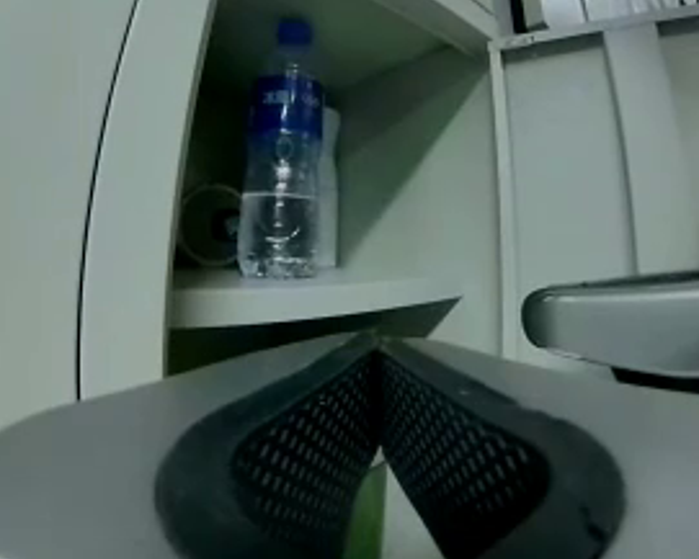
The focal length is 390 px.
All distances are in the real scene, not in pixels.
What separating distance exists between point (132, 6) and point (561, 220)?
12.08 inches

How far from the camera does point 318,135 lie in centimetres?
31.0

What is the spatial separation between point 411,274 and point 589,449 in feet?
1.127

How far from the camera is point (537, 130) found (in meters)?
0.279

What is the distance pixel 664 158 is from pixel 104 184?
0.328 metres

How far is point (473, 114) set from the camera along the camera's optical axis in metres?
0.321

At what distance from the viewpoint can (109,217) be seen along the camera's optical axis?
12.8cm

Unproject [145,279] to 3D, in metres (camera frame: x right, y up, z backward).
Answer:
(-0.074, -0.003, -0.140)

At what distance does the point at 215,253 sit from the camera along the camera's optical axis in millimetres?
380

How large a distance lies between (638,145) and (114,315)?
12.76 inches

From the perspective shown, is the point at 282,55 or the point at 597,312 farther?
the point at 282,55

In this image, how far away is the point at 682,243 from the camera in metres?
0.221

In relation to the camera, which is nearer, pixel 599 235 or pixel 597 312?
pixel 597 312

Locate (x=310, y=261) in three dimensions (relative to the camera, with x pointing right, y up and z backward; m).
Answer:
(-0.031, 0.014, -0.319)

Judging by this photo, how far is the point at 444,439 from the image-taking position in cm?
8.3

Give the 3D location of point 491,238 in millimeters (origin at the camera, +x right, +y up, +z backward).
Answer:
(120, 31, -321)

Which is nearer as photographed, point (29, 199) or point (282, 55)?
point (29, 199)

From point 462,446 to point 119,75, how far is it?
155 mm

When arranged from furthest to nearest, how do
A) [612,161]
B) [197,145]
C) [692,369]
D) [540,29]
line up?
1. [197,145]
2. [540,29]
3. [612,161]
4. [692,369]

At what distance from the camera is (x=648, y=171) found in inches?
8.95

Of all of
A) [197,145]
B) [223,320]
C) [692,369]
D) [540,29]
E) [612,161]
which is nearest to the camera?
[692,369]

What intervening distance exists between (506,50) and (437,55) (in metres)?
0.095

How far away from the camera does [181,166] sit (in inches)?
5.62
